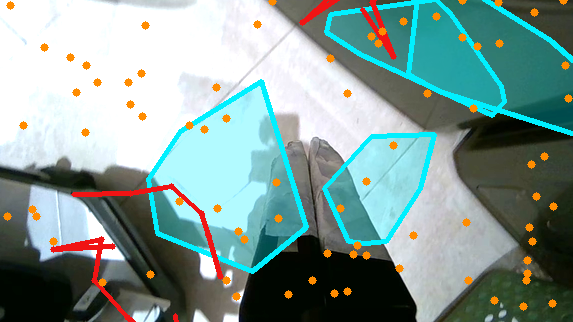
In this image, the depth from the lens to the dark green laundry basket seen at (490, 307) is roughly 59 cm.
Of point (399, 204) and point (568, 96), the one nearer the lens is point (568, 96).
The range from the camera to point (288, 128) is 64 cm.
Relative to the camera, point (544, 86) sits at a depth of 37 cm.
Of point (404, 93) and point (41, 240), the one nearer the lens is point (41, 240).
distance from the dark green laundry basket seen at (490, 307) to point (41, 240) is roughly 71 cm
